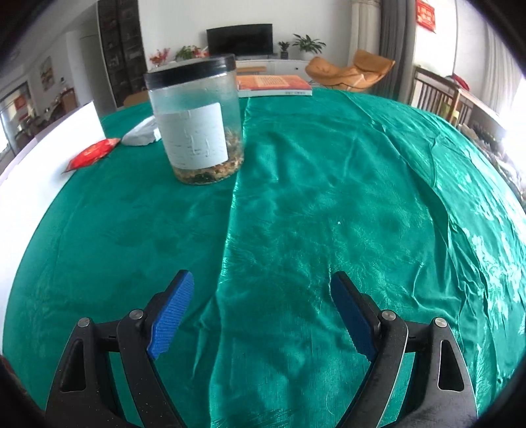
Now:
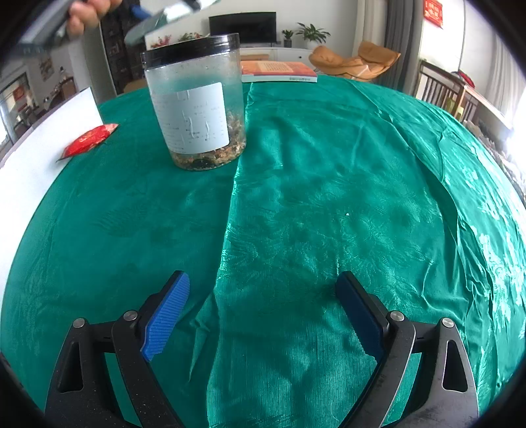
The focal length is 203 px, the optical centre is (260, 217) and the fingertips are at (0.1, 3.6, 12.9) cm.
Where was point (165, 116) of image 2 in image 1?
[168, 134]
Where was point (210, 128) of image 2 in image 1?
[210, 145]
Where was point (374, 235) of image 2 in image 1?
[365, 242]
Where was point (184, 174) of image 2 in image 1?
[187, 188]
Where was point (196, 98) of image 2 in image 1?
[196, 118]
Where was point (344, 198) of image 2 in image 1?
[335, 207]
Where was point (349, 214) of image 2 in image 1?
[340, 222]
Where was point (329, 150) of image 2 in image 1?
[322, 163]
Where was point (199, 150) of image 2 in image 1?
[200, 166]
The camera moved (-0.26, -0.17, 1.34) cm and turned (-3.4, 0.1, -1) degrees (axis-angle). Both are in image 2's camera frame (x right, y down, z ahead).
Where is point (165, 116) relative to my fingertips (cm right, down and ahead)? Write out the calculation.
Same point in image 1: (168, 134)
Lens distortion: too large to triangulate
Depth ≈ 14.7 cm
Right of the camera ≈ -8.3 cm
Down from the camera ≈ -8.8 cm
Offset = (right, down, depth) − fingertips = (-8.3, -8.8, 14.7) − (0.1, 3.6, 12.9) = (-8.4, -12.4, 1.8) cm
Between the fingers? no
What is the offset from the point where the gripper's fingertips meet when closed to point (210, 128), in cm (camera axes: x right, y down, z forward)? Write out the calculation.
Same point in image 1: (210, 145)
Lens distortion: small
With the camera's turn undone = (210, 145) rotated by (3.4, -0.1, 1) degrees = (210, 130)
Shift in y = 130 − 128 = 2 px, too small to triangulate
Depth ≈ 16.0 cm
Right of the camera ≈ -4.3 cm
Down from the camera ≈ -7.7 cm
Offset = (right, down, depth) − fingertips = (-4.3, -7.7, 16.0) − (0.1, 3.6, 12.9) = (-4.4, -11.3, 3.1) cm
Between the fingers? no
